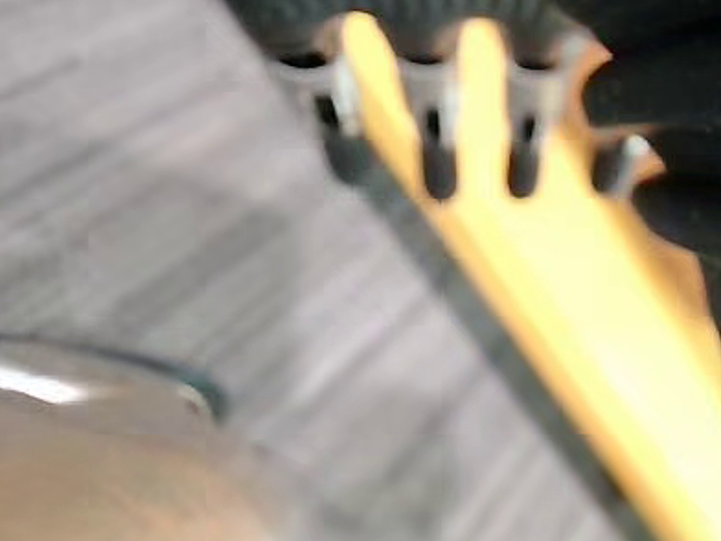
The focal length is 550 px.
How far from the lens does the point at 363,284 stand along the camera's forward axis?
22.83 inches

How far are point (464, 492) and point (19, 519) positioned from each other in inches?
21.27

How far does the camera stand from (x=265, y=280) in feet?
1.79

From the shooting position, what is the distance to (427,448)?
58.0cm

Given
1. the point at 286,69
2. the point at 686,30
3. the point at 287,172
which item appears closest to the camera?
the point at 686,30

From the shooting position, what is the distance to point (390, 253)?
1.960 ft

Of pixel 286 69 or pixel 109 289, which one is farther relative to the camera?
pixel 109 289

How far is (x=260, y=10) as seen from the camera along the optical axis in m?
0.11

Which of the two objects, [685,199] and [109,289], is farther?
[109,289]

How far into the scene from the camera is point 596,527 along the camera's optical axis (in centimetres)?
65.4

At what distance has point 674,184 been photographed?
6.9cm

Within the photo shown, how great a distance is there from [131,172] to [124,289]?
0.10 meters

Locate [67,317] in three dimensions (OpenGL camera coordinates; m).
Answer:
(-0.225, -0.039, -0.482)

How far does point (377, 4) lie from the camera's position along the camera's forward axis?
0.334ft

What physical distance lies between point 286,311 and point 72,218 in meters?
0.18

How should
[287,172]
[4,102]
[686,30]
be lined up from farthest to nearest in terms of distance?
[287,172], [4,102], [686,30]

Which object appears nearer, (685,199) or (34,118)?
(685,199)

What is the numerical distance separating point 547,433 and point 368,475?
0.24 metres

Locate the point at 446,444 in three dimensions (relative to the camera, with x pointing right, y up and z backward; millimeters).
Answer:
(93, -189, -588)

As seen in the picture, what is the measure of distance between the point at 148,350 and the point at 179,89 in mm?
230

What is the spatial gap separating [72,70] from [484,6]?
19.35 inches

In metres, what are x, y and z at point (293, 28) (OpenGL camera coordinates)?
(-0.012, 0.045, -0.111)

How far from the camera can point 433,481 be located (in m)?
0.57
